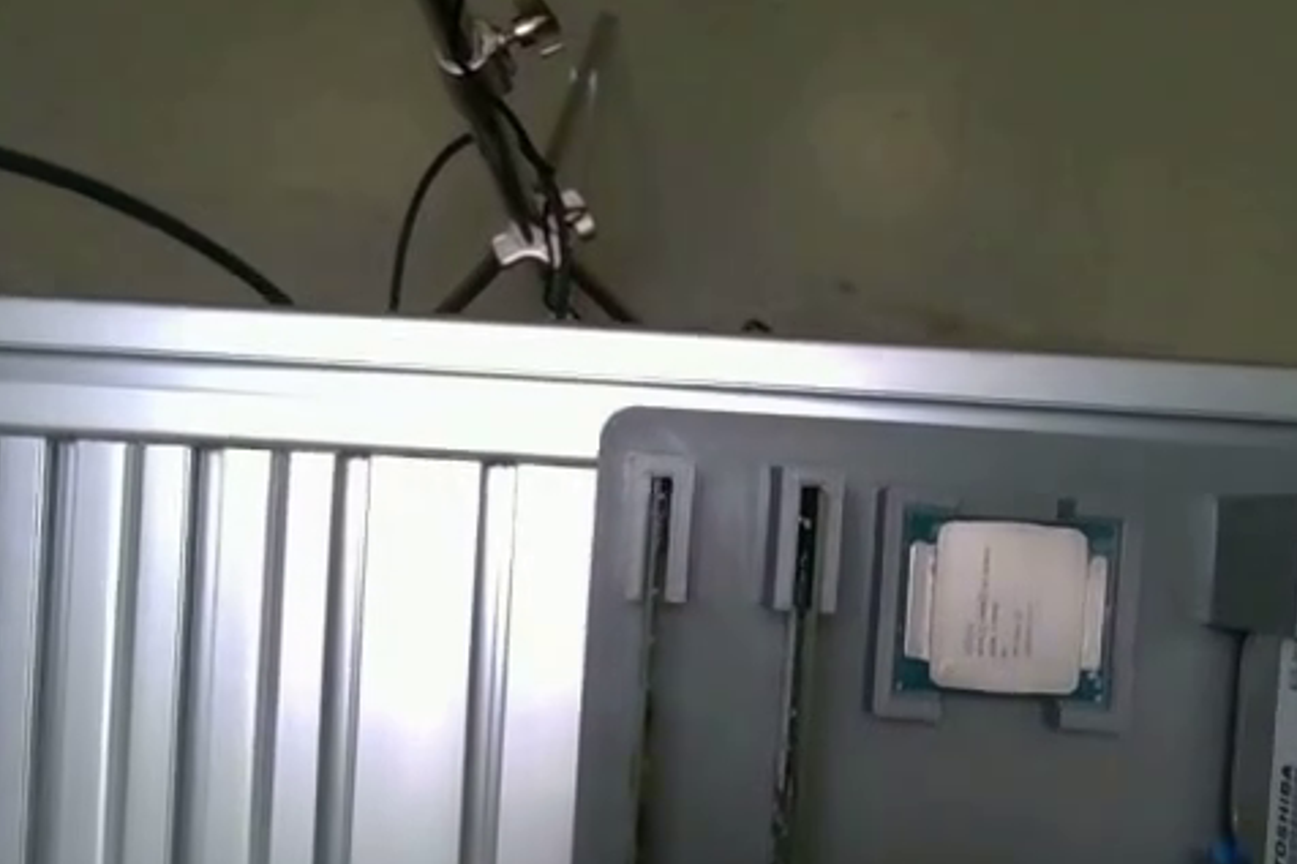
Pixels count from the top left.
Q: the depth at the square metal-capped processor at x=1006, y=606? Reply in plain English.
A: From the viewpoint of this photo, the square metal-capped processor at x=1006, y=606 is 0.265 m away.
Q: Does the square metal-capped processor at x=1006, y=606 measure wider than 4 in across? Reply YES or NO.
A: NO
